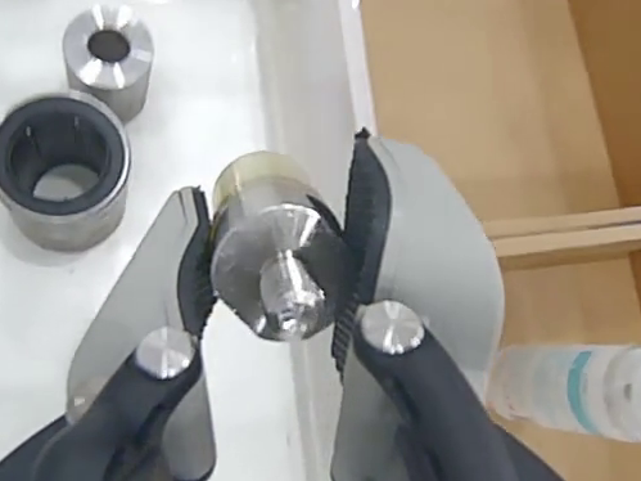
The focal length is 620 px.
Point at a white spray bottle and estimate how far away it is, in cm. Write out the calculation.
Pixel: (617, 391)
Endpoints: (628, 443), (633, 345)
Span in the image = sqrt((633 - 628)**2 + (443 - 345)**2) = 98 px
Physical span ~ 3.9 cm
Depth = focal length * physical span / span in the image = 620 * 3.9 / 98 = 24.7 cm
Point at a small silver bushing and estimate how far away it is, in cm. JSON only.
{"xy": [111, 50], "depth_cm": 26.4}
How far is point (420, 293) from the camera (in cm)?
9.9
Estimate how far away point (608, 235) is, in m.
0.293
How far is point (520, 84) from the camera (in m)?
0.378
